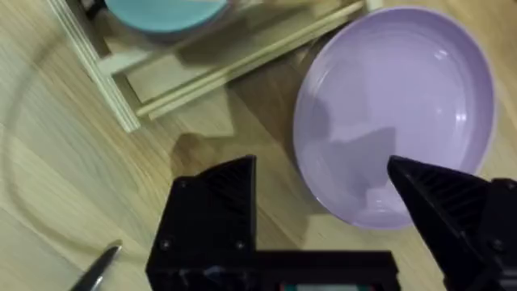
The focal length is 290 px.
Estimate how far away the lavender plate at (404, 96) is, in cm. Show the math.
Real size ≈ 17.5 cm
Edge pixels: (306, 182), (479, 46)
Size in pixels = √((479 - 306)² + (182 - 46)²) = 220 px
Distance = focal length × real size / size in pixels = 290 × 17.5 / 220 = 23.1 cm
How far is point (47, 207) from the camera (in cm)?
21.6
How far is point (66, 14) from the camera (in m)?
0.176
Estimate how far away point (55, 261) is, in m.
0.225
